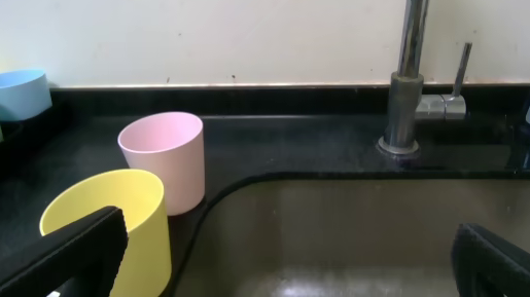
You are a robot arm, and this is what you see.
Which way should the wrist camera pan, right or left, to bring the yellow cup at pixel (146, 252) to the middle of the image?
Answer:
left
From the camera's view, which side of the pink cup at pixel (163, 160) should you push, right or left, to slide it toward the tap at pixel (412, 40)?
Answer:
left
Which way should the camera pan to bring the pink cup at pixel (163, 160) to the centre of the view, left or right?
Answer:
left
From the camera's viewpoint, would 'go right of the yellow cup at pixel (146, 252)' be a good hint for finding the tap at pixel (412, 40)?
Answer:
yes
